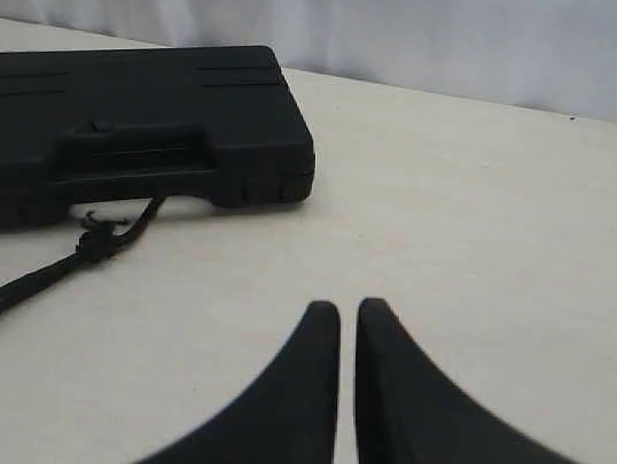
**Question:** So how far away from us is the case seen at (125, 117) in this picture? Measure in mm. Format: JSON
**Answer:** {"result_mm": 438}

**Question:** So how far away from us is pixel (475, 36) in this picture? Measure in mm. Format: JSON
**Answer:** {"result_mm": 635}

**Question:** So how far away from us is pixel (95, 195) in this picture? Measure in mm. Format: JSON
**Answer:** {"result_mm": 417}

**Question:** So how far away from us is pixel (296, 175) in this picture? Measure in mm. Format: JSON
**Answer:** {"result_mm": 443}

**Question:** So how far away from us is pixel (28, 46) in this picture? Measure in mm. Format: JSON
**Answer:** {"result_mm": 700}

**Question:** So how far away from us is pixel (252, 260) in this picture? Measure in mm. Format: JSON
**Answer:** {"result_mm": 412}

